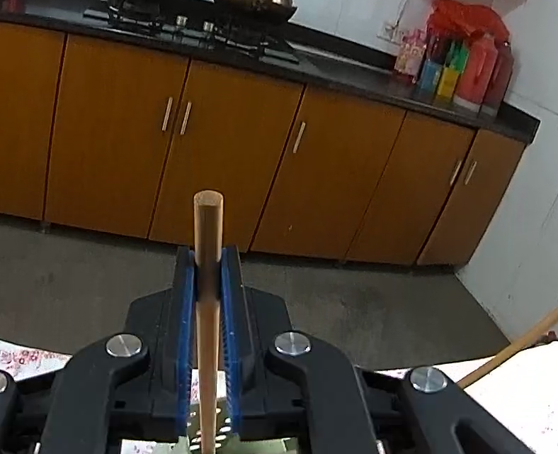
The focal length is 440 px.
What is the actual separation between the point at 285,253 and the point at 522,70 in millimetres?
1414

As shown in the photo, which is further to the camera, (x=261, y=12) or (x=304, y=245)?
(x=304, y=245)

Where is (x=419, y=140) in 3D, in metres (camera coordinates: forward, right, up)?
(1.555, 0.532, 0.301)

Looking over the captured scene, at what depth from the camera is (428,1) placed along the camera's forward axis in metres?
1.830

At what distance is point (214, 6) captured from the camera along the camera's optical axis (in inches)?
58.14

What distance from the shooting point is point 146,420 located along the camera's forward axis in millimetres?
68

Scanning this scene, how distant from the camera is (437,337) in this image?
1633 millimetres

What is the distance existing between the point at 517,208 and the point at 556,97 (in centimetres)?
52.5

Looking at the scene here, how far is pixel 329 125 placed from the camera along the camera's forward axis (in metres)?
1.417

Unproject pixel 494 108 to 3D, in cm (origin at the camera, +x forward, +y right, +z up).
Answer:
(184.2, 104.2, 50.4)

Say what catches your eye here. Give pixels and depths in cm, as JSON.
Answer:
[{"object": "wooden chopstick", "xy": [208, 328], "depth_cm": 12.4}]

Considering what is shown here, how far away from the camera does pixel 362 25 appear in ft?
5.937

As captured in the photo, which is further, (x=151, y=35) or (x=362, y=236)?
(x=362, y=236)

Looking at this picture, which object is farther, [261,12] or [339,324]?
[339,324]

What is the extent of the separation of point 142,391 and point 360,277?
1.824 meters

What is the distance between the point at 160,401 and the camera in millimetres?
70

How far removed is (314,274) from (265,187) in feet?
1.525

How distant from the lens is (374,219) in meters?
1.702
